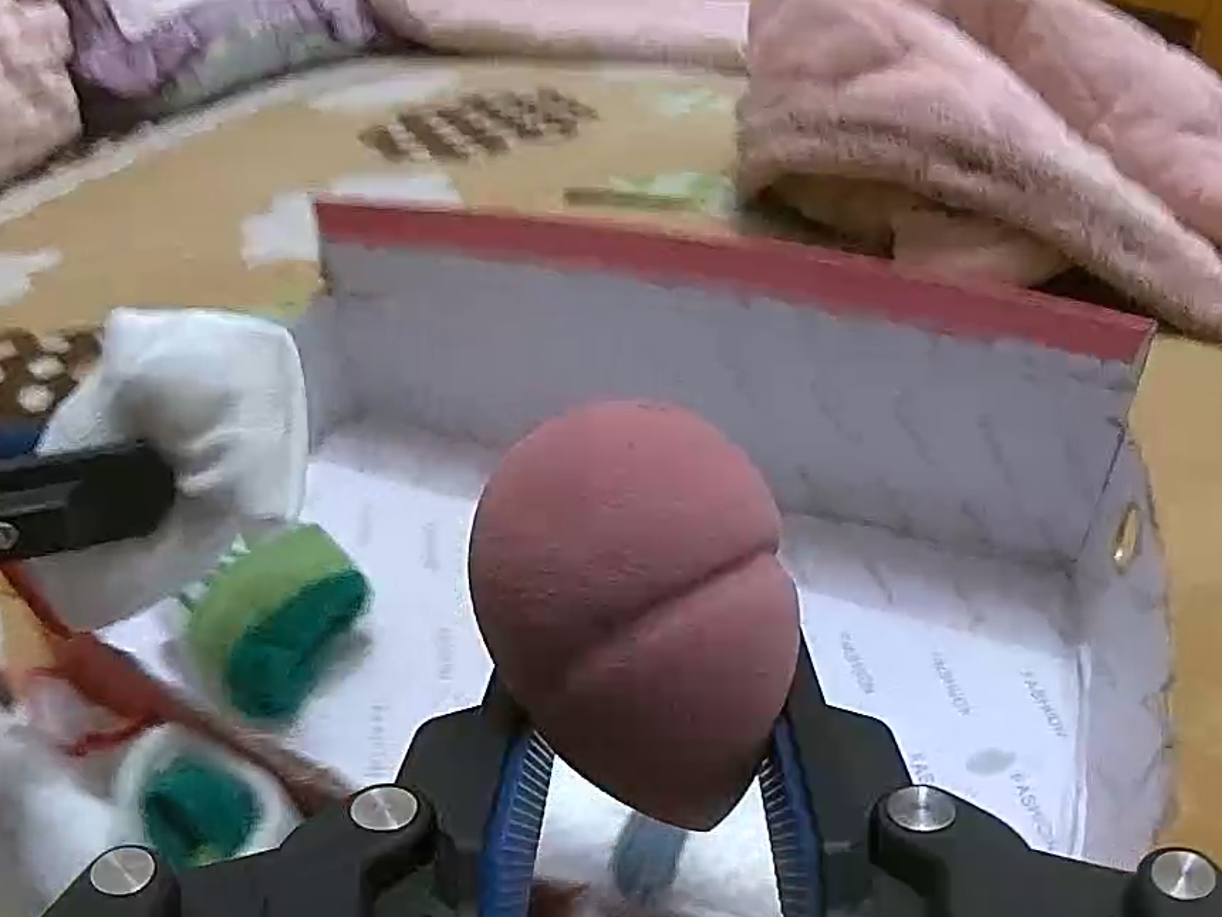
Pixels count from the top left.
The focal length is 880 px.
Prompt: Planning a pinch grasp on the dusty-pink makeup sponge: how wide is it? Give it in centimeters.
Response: 3.9 centimetres

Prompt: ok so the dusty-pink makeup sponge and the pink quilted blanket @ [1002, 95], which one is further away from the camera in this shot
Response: The pink quilted blanket

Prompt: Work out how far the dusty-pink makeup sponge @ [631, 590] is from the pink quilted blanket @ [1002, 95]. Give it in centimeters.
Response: 44.7 centimetres

